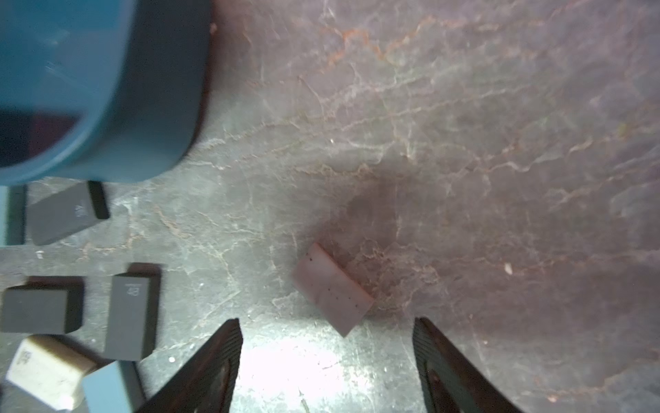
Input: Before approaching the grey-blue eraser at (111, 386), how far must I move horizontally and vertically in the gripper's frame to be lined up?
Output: Left by 125 mm, down by 61 mm.
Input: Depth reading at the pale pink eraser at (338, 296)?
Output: 135 mm.
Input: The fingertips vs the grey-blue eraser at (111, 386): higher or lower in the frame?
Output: Higher.
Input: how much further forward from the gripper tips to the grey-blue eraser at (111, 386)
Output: 12 mm.
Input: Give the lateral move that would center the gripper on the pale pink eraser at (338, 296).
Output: Right by 6 mm.
